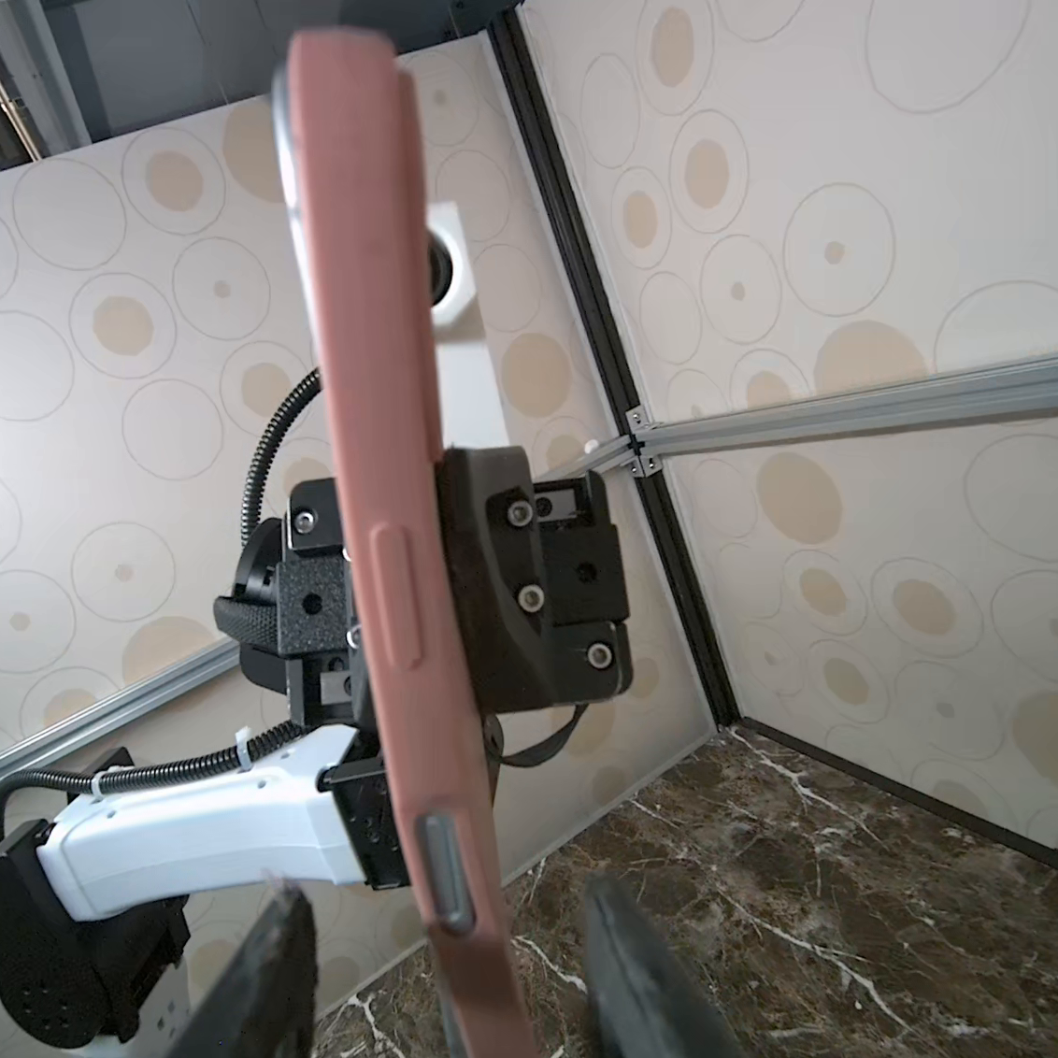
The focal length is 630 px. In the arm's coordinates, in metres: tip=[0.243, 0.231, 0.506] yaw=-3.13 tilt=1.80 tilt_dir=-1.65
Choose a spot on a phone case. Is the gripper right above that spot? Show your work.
Phone case: at (388, 487)
Where the gripper would land: (452, 916)
Offset right in the image ≈ 0.015 m (measured parallel to the ground, though from here the point appears left of the landing spot)
Offset up in the image ≈ -0.010 m (measured parallel to the ground, though from here the point appears above the landing spot)
Image right, in the arm's axes = (cos(yaw), sin(yaw)) = (cos(-3.13), sin(-3.13)) = (-1.000, -0.012)
Image up, in the arm's axes = (-sin(yaw), cos(yaw)) = (0.012, -1.000)
Move = offset right × image right + offset up × image up = 0.015 × (-1.000, -0.012) + (-0.010) × (0.012, -1.000) = (-0.015, 0.010) m
New position = tip + move = (0.243, 0.231) + (-0.015, 0.010) = (0.228, 0.241) m
Distance to move = √((-0.015)² + 0.010²) = 0.018 m
Lined up (within 0.02 m)? 0.018 < 0.02, so yes
